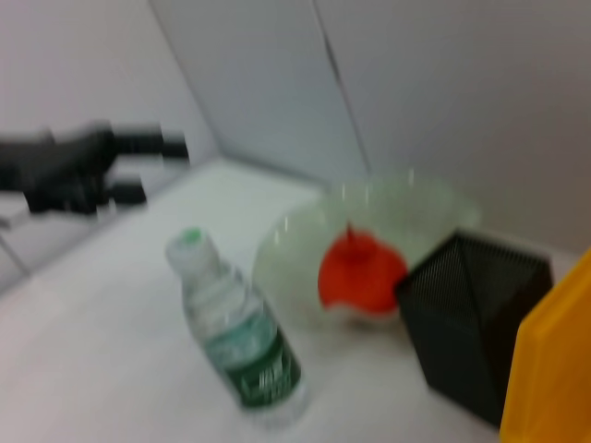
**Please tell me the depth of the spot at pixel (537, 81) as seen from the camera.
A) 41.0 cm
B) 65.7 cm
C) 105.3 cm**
A)

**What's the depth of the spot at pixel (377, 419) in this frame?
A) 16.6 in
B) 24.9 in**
A)

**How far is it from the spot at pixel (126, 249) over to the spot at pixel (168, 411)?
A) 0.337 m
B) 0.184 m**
A)

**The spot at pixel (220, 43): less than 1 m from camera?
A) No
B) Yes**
B)

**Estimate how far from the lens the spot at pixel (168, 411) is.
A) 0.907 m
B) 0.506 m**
B)

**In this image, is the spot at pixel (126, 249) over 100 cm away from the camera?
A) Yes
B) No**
B)

